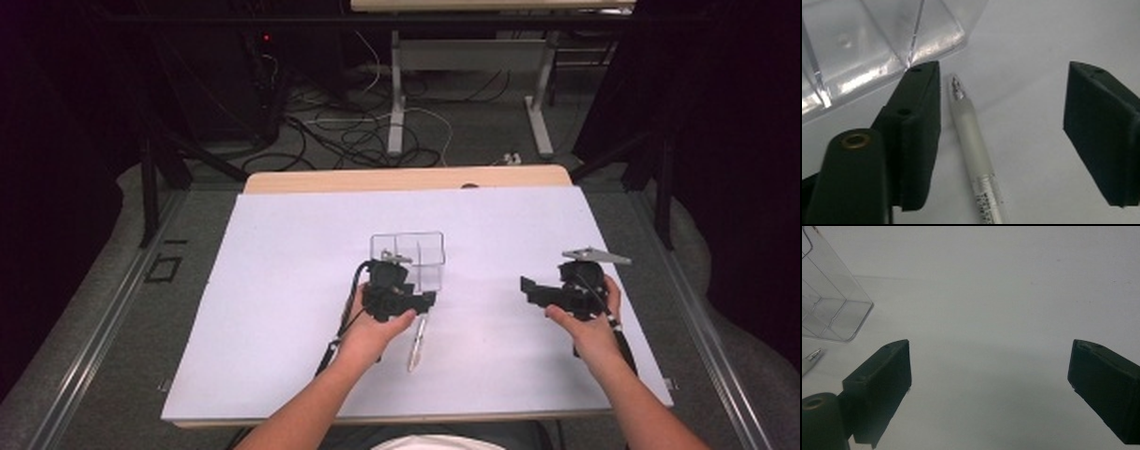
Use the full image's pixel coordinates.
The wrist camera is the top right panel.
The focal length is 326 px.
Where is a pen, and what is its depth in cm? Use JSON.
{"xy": [979, 163], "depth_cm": 15.5}
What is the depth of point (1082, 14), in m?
0.225
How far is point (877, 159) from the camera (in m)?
0.067
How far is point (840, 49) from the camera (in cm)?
12.8
